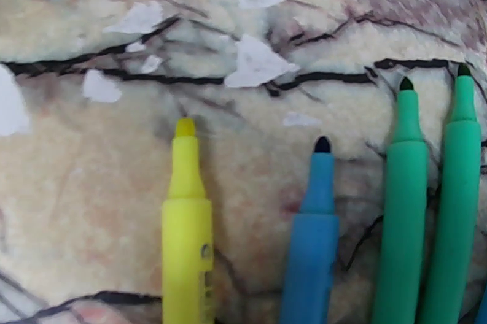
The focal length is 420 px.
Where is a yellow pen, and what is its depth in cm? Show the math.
Location: (187, 229)
Edge pixels: (162, 274), (212, 273)
Size in the image = sqrt((212 - 162)^2 + (274 - 273)^2) = 50 px
True size: about 1.5 cm
Distance from the camera = focal length * true size / size in the image = 420 * 1.5 / 50 = 12.6 cm
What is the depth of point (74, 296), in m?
0.123
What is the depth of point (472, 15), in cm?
15.1
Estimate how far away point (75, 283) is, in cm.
12.4
